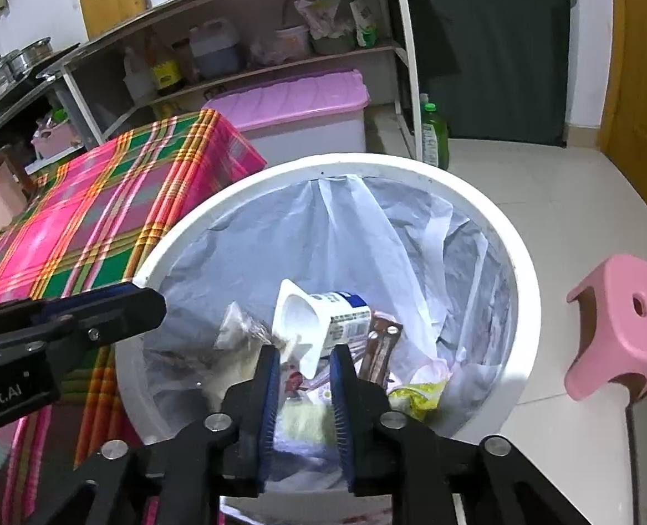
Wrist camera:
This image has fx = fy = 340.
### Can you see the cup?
Yes.

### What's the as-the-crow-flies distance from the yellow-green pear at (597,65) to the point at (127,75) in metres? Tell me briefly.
I don't see any yellow-green pear in this image.

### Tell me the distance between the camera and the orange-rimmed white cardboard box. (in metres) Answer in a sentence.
There isn't an orange-rimmed white cardboard box in this view.

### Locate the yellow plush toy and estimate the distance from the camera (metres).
The camera can't see the yellow plush toy from here.

